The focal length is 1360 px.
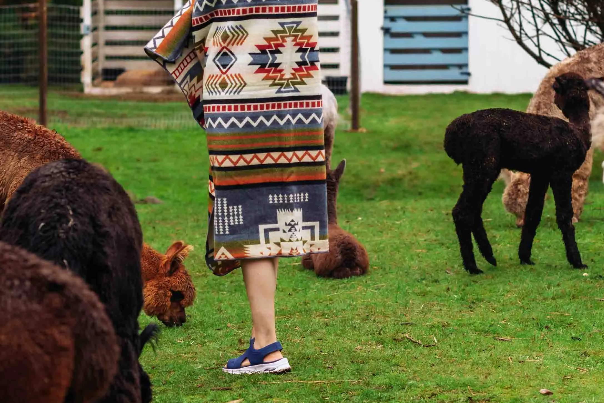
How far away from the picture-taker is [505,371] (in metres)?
6.44

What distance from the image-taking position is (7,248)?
3365 mm

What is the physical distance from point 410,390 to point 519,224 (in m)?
5.27

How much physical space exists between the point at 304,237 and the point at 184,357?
1.06m

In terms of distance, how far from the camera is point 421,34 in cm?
2592

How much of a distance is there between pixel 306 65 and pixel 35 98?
16404 millimetres

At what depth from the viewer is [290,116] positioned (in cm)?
623

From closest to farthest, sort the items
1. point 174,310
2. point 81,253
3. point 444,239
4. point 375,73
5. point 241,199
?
1. point 81,253
2. point 241,199
3. point 174,310
4. point 444,239
5. point 375,73

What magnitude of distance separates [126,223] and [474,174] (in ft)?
15.3

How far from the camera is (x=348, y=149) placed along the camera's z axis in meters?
16.8

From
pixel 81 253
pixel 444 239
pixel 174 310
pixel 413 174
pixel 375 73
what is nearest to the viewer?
pixel 81 253

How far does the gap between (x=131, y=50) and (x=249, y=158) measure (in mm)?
21196

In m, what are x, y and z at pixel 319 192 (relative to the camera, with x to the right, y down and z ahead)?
(0.08, -0.04, 6.37)

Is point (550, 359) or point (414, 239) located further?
point (414, 239)

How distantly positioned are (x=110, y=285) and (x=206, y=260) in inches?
70.6

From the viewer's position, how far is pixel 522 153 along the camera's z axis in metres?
9.19

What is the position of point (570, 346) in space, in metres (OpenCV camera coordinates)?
(1.38, 0.75, 6.98)

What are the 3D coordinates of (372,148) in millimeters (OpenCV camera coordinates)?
(884, -666, 16947)

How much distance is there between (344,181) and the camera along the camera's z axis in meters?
14.6

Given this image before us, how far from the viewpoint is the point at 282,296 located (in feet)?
28.3

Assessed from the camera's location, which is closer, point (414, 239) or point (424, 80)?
point (414, 239)

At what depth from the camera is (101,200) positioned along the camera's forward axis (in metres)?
4.70

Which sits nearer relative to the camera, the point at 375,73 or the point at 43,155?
the point at 43,155
